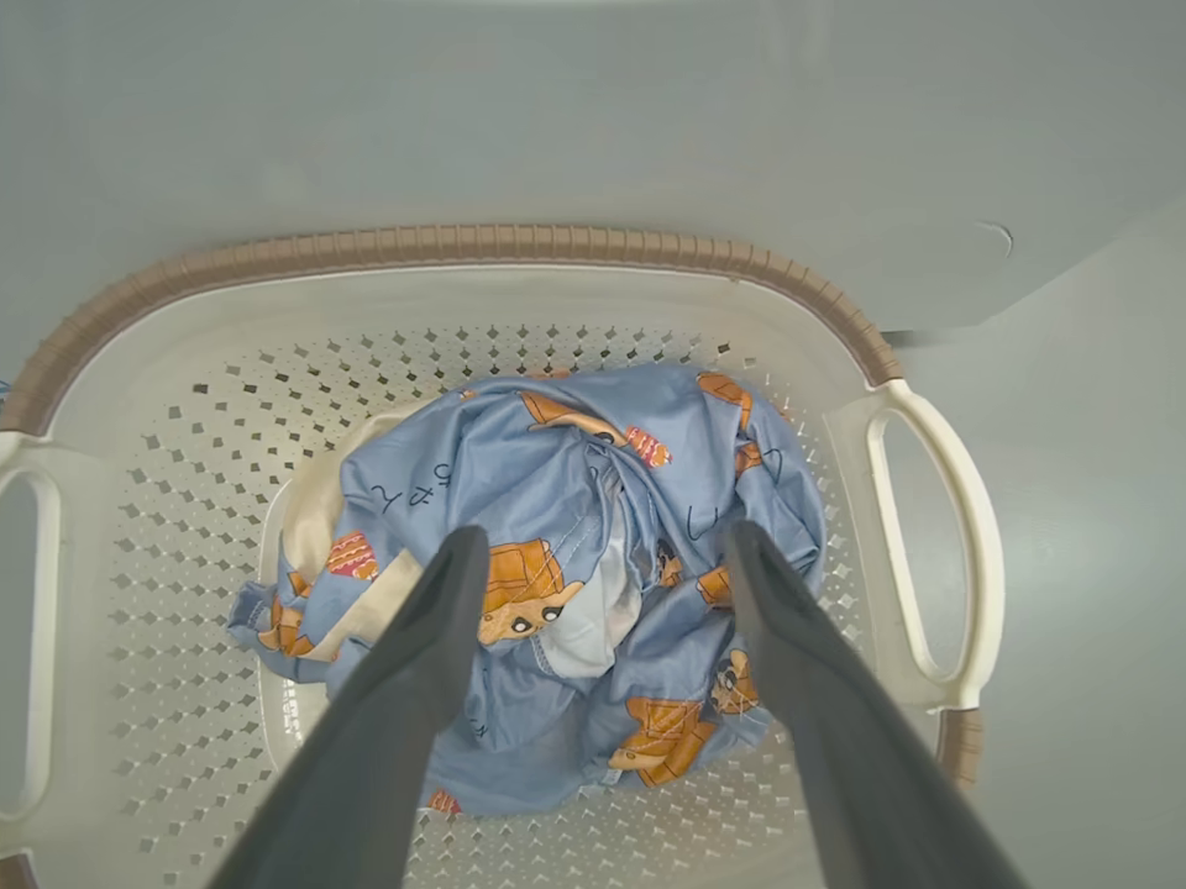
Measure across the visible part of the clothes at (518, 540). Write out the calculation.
Real size: about 19.2 cm
Edges: (485, 380), (573, 795)
Apparent size = sqrt((573 - 485)^2 + (795 - 380)^2) = 424 px
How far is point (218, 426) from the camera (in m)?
0.239
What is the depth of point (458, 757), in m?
0.270
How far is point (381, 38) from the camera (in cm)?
12.6
